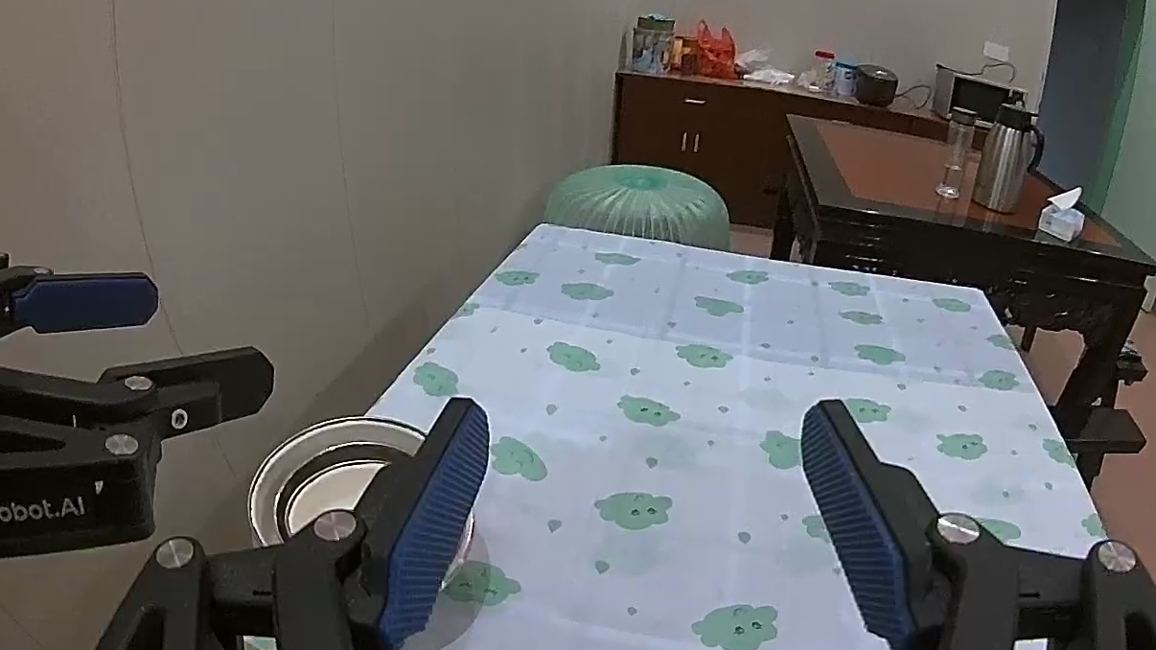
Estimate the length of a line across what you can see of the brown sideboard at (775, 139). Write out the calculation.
Actual span ≈ 74.9 cm
Opposite edges: (766, 226), (782, 88)
Apparent span = sqrt((782 - 766)^2 + (226 - 88)^2) = 139 px
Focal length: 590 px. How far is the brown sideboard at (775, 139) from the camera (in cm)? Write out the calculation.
Distance from the camera = focal length * actual span / apparent span = 590 * 74.9 / 139 = 317.9 cm
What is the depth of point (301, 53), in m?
0.69
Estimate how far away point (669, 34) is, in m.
2.98
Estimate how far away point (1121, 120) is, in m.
2.89
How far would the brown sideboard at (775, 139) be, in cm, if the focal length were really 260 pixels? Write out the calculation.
Distance from the camera = focal length * actual span / apparent span = 260 * 74.9 / 139 = 140.1 cm
